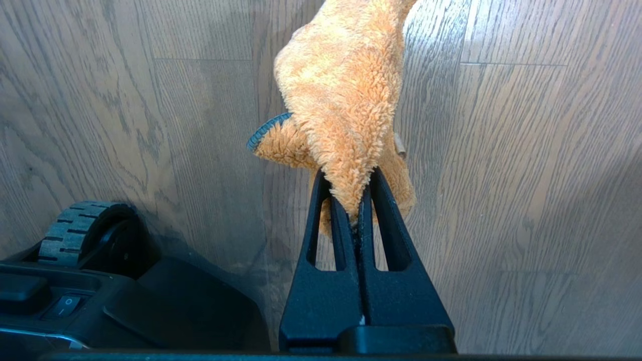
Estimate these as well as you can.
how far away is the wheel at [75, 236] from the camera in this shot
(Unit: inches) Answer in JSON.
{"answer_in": 15.4}

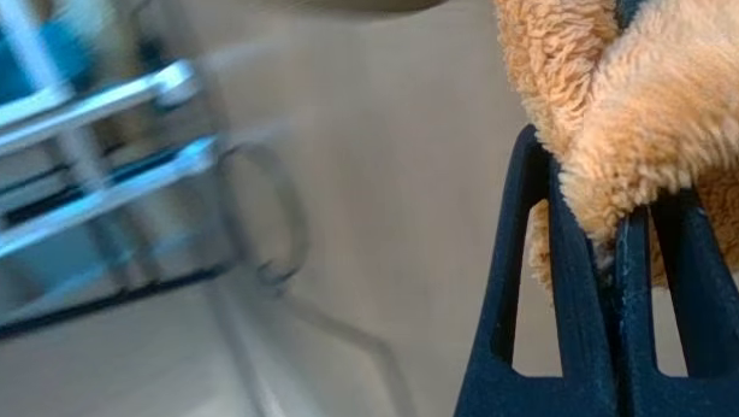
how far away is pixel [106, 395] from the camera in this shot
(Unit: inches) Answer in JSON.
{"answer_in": 91.0}

